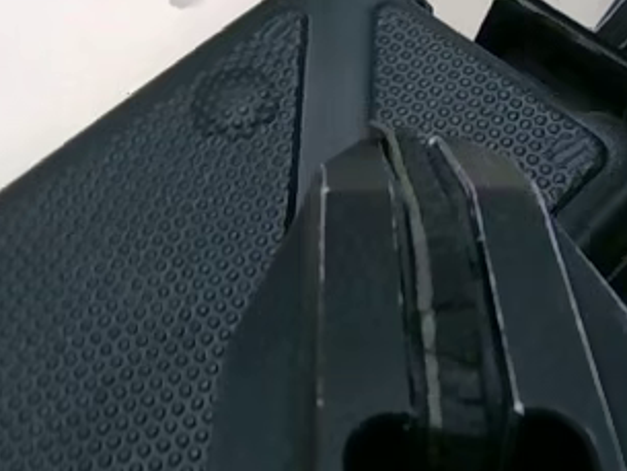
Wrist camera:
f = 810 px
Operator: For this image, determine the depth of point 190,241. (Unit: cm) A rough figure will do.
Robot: 10cm from the camera.
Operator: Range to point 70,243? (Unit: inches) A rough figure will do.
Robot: About 4in.
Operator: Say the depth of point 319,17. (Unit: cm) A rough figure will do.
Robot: Depth: 12cm.
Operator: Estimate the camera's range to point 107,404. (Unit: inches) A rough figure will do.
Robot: That's 4in.
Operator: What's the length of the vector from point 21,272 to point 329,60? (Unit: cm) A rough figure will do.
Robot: Best guess: 5cm.
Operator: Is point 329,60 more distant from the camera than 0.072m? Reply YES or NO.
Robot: YES
